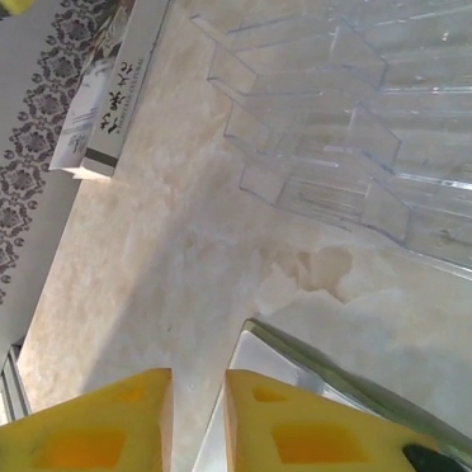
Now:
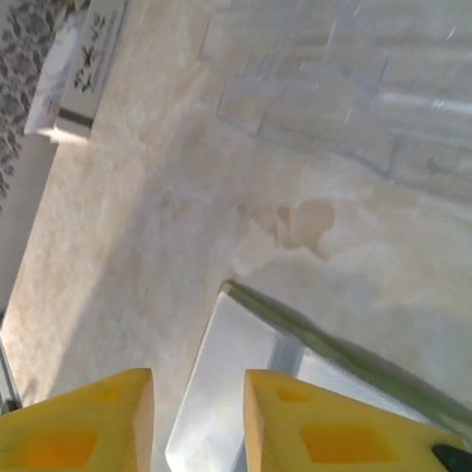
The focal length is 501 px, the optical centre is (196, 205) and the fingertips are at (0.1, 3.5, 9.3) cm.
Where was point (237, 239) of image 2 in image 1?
[260, 280]
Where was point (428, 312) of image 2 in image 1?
[438, 354]
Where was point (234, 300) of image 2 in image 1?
[256, 337]
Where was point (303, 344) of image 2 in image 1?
[323, 380]
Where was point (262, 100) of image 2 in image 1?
[281, 174]
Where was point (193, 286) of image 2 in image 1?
[217, 323]
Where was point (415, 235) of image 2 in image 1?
[427, 283]
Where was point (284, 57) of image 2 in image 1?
[304, 136]
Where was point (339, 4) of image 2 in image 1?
[356, 95]
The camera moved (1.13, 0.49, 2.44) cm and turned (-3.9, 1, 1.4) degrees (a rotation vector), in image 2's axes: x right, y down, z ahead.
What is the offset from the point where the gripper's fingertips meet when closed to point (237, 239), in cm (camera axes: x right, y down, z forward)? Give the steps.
Match in image 1: (260, 280)
Lens distortion: small
Without the rotation = (260, 280) rotated by (3.9, -1, -1.4) degrees = (252, 244)
Shift in x = 252 - 237 = 15 px
Pixels from centre = 252 - 196 = 56 px
Depth = (focal length * move right - pixels from centre * move ahead) / shift = (501 * 1.13 - 56 * 2.44) / 15 = (566.13 - 136.64) / 15 = 429.49 / 15 = 28.6 cm
Right of the camera = (x - centre x) * depth / focal length = (237 - 196) * 28.6 / 501 = 2.3 cm
Down from the camera = (y - centre y) * depth / focal length = (239 - 205) * 28.6 / 501 = 1.9 cm
From the fingertips = (right, down, depth) - fingertips = (2.3, 1.9, 28.6) - (0.1, 3.5, 9.3) = (2.2, -1.6, 19.3) cm
Between the fingers? no
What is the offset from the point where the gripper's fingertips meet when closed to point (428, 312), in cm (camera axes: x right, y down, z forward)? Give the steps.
Match in image 1: (438, 354)
Lens distortion: small
Without the rotation = (438, 354) rotated by (3.9, -1, -1.4) degrees = (426, 311)
Shift in x = 426 - 428 = -2 px, too small to triangulate
Estimated depth ~ 17.5 cm
Right of the camera = (x - centre x) * depth / focal length = (428 - 196) * 17.5 / 501 = 8.1 cm
Down from the camera = (y - centre y) * depth / focal length = (312 - 205) * 17.5 / 501 = 3.7 cm
From the fingertips = (right, down, depth) - fingertips = (8.1, 3.7, 17.5) - (0.1, 3.5, 9.3) = (8.0, 0.2, 8.2) cm
Between the fingers? no
